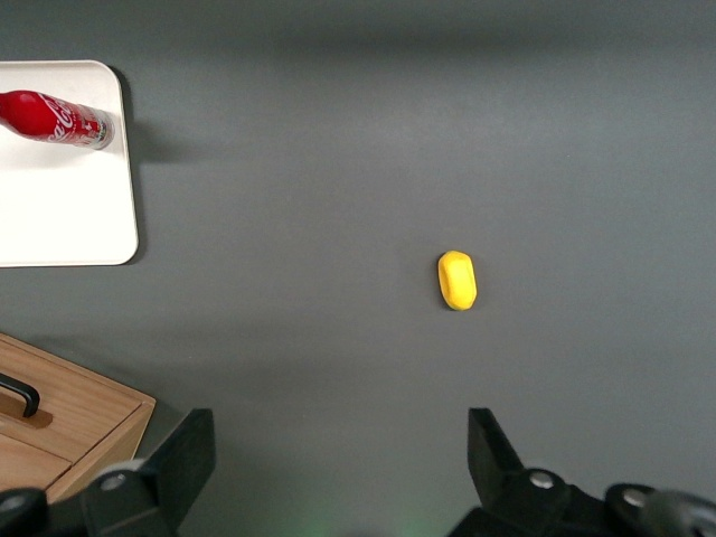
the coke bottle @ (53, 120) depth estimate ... 0.463 metres
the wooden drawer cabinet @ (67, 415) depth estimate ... 0.531 metres
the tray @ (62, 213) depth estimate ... 0.590 metres
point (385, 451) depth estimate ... 0.657 metres
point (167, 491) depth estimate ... 0.109 metres
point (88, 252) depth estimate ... 0.599 metres
